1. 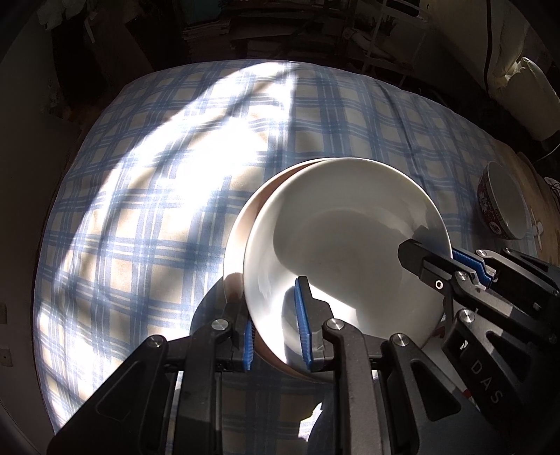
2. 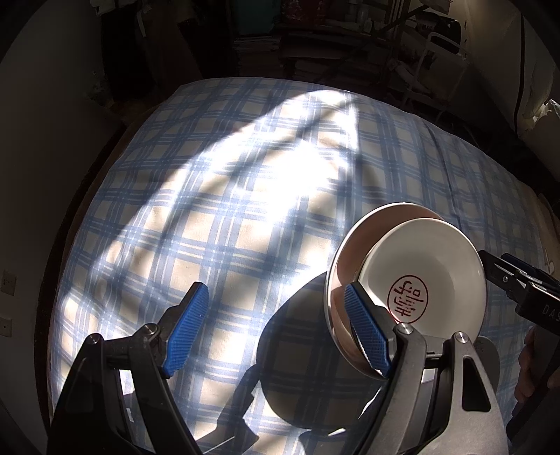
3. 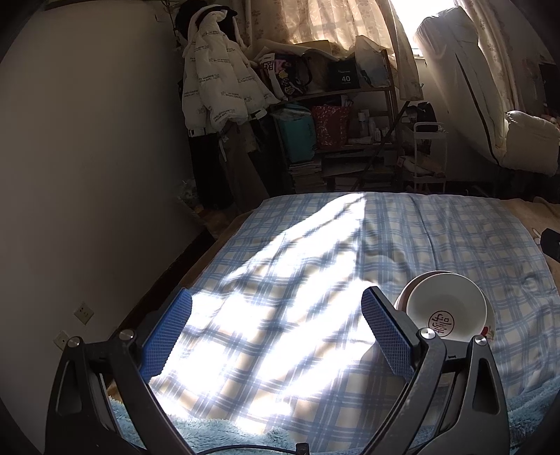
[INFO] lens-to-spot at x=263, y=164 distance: 127.1 cm.
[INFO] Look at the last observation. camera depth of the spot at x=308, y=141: 110.7 cm.
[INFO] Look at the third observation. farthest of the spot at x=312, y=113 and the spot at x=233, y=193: The spot at x=233, y=193.
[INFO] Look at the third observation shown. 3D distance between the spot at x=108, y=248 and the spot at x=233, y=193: 79.0 cm.
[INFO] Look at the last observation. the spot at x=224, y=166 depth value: 115.0 cm.
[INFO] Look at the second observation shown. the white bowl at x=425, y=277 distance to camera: 12.8 cm.
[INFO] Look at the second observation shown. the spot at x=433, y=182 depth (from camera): 23.7 cm.
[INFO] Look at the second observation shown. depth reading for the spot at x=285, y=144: 25.2 cm.
